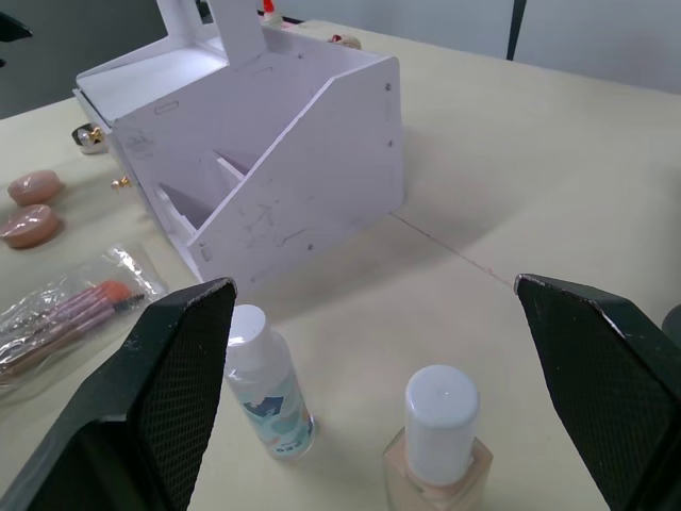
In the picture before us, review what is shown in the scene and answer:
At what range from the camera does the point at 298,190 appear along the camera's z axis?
12.06 inches

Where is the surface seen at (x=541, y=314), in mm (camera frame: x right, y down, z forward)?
(44, 14, 92)

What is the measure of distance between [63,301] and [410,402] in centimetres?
33.2

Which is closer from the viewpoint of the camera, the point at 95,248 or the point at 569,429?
the point at 569,429

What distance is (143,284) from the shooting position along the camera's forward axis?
0.352 meters

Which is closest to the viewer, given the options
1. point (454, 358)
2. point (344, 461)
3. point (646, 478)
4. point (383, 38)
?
point (646, 478)

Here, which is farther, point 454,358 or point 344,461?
point 454,358

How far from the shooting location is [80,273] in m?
0.376

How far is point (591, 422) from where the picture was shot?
7.4cm

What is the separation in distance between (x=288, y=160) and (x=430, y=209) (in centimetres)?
15.3

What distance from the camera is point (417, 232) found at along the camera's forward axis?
361 millimetres

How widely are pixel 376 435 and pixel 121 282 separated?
0.255m

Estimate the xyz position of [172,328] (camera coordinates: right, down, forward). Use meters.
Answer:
(-0.027, 0.012, 0.068)

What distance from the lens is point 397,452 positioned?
0.530 feet

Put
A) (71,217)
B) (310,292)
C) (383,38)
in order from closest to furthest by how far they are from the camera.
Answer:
(310,292) → (71,217) → (383,38)

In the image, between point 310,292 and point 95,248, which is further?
point 95,248

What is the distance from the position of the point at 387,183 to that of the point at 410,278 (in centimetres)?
9.1

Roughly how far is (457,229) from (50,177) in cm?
47.9

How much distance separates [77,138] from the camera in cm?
56.1

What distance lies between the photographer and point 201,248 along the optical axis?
0.282 meters

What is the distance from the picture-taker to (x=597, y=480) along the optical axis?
7.2 cm

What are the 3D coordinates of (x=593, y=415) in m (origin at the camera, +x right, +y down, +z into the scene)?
(0.044, 0.029, 0.073)

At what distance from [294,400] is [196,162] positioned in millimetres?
242
